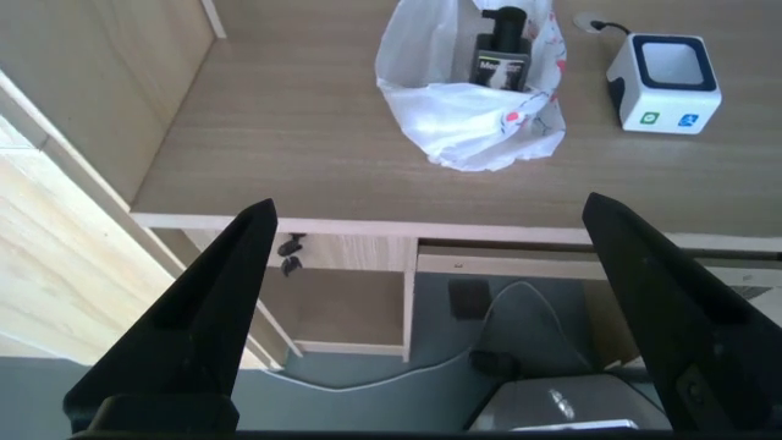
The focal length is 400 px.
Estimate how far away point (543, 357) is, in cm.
105.5
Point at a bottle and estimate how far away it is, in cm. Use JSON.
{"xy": [504, 49], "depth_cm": 43.4}
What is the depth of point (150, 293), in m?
0.597
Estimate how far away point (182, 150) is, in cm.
48.7
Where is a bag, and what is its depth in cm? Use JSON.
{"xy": [479, 127], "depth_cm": 42.8}
